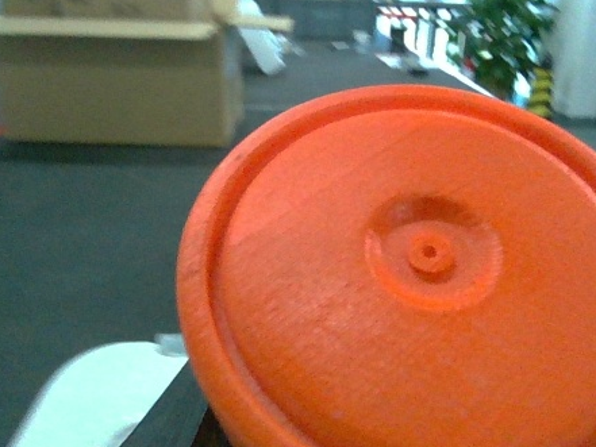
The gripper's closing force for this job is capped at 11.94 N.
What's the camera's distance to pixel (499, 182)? 63 millimetres
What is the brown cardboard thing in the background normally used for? Packing, storing or shipping things
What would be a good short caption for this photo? Close-up of a round orange object indoors
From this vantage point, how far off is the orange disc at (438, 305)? 61 millimetres
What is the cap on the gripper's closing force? The closing force is capped at 11.94 N.
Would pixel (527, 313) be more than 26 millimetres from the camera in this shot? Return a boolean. true
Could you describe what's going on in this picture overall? A large, round, orange-red object with a small raised ring in its center fills much of the right side, very close to the camera. Below and to its left is part of a white object, above a dark grey surface. The blurry background shows brown cardboard at the upper left and a leafy green plant at the upper right.
